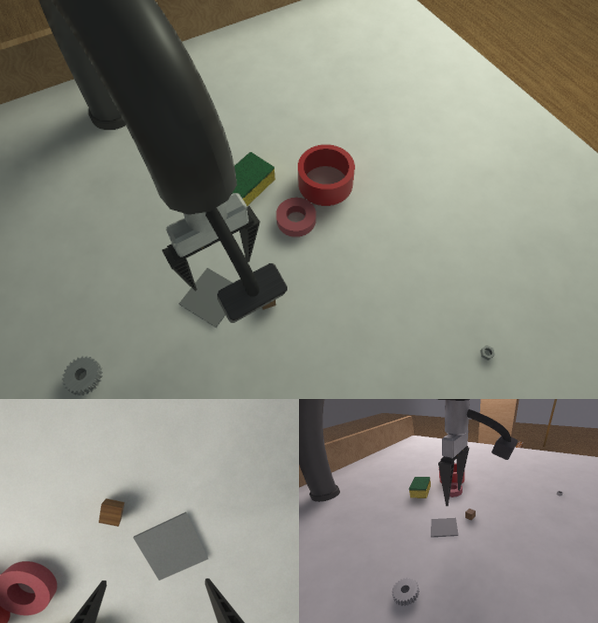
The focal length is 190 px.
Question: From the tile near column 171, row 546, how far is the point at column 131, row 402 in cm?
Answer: 16.3 cm

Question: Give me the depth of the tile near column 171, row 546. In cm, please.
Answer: 23.1 cm

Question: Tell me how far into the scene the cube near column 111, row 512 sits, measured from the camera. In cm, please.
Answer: 19.8 cm

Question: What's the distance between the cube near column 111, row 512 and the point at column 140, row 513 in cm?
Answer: 3.7 cm

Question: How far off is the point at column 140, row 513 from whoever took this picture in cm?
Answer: 22.1 cm

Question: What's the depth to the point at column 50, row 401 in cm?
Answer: 18.4 cm

